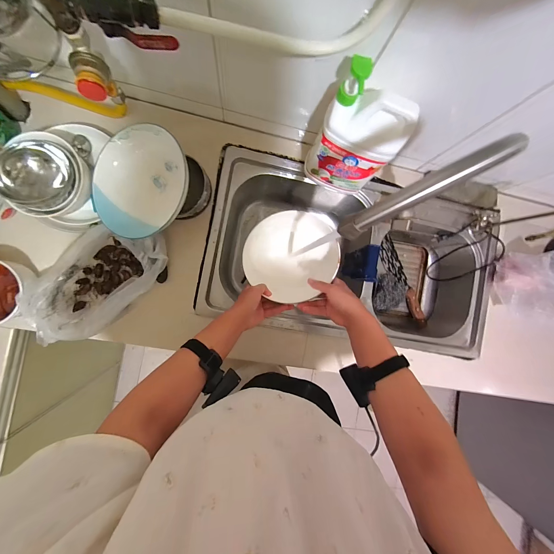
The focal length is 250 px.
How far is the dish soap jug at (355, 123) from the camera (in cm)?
46.4
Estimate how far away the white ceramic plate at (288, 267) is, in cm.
57.9
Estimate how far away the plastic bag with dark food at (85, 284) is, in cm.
50.4
